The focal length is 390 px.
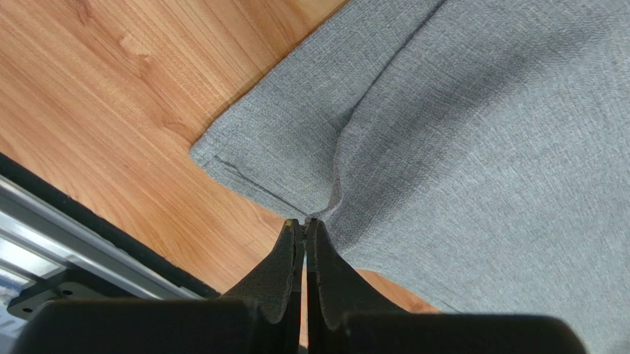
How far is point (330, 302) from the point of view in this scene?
0.242ft

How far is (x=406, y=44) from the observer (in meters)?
0.157

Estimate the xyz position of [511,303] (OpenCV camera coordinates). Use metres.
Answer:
(0.149, 0.096, 0.294)

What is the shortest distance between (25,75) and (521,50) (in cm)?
20.2

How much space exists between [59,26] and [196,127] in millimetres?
63

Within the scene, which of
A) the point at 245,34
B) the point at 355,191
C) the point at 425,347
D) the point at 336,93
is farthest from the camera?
the point at 355,191

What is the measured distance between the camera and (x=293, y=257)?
10.3cm

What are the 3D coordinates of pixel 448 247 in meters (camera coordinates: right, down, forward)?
(0.081, 0.043, 0.236)

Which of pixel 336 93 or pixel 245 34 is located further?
pixel 336 93

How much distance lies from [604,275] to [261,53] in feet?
0.969

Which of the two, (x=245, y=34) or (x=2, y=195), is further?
(x=2, y=195)

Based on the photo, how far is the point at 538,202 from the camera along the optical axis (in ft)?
0.725

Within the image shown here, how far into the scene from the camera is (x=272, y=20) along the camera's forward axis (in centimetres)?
14.5

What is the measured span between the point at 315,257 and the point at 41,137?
14.8cm

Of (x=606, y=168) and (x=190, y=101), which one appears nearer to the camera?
(x=190, y=101)

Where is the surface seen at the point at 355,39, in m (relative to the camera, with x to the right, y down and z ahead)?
(0.016, -0.054, 0.153)

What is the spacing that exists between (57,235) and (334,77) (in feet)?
0.625

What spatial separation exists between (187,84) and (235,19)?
3.5 centimetres

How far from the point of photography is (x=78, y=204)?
8.15 inches

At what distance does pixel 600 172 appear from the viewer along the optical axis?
21.2 cm

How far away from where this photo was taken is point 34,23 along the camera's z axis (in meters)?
0.137

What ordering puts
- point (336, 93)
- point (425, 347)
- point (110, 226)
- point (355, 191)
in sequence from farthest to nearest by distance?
point (110, 226) > point (355, 191) > point (336, 93) > point (425, 347)

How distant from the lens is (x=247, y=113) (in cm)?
17.1
